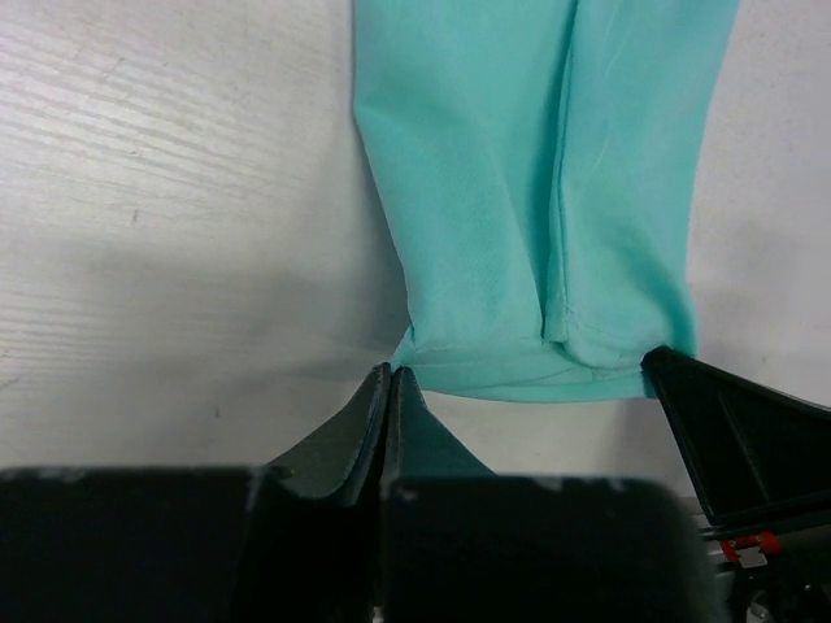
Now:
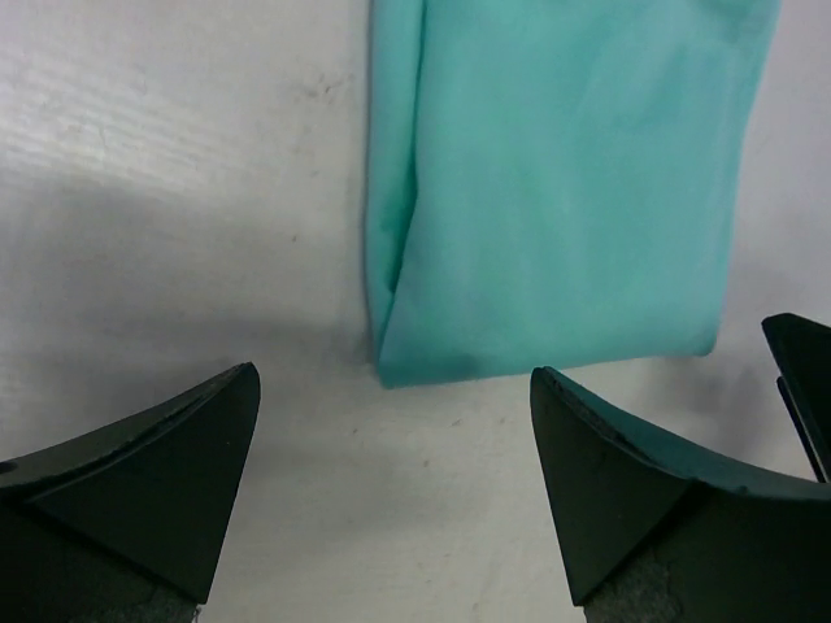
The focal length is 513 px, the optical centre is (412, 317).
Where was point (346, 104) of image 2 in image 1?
out of view
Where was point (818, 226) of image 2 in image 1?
out of view
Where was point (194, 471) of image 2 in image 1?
on the gripper
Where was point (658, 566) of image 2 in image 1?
on the gripper
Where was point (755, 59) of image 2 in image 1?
out of view
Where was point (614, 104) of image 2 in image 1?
out of view
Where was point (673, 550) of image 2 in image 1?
on the gripper
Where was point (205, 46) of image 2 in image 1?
out of view
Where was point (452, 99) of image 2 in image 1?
out of view
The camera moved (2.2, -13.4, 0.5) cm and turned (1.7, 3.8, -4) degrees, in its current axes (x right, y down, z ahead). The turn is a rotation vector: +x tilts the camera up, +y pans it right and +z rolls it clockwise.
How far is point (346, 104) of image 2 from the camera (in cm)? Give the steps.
In image 1: out of view, so can't triangulate
Estimated depth ≈ 15.9 cm
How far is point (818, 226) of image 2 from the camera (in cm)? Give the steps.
In image 1: out of view, so can't triangulate
Estimated depth ≈ 34.9 cm
